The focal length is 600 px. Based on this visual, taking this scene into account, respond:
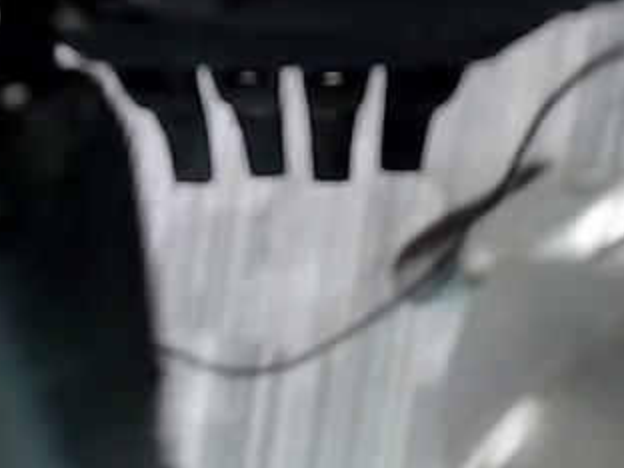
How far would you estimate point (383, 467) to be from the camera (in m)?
0.581

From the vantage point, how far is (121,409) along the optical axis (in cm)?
9.1

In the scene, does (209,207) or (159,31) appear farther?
(209,207)

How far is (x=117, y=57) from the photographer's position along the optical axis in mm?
68

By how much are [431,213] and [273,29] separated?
498 mm

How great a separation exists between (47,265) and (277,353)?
533mm

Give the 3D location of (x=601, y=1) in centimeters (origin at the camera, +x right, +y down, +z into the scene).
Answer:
(3.3, -2.7, 6.7)

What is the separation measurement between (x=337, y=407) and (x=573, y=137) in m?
0.327

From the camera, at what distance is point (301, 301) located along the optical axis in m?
0.575

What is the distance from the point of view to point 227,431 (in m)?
0.596

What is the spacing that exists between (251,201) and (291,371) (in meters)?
0.167

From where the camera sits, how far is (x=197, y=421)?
0.599 m

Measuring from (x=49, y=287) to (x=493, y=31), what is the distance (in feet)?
0.184

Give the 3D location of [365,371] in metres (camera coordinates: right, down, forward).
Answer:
(0.050, 0.128, 0.574)

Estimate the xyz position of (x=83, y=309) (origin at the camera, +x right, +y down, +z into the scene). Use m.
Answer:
(-0.025, 0.008, 0.068)

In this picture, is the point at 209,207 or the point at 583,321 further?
the point at 209,207

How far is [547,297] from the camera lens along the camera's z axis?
9.03 inches

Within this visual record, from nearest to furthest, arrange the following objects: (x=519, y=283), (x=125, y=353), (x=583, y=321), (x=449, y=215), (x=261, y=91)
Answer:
1. (x=125, y=353)
2. (x=261, y=91)
3. (x=583, y=321)
4. (x=519, y=283)
5. (x=449, y=215)

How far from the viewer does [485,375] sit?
0.230 metres

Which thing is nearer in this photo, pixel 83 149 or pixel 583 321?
pixel 83 149

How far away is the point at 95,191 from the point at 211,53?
0.067 feet

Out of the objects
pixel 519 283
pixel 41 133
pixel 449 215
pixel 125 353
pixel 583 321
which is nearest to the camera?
pixel 41 133

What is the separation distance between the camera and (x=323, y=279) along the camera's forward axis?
56.9 centimetres
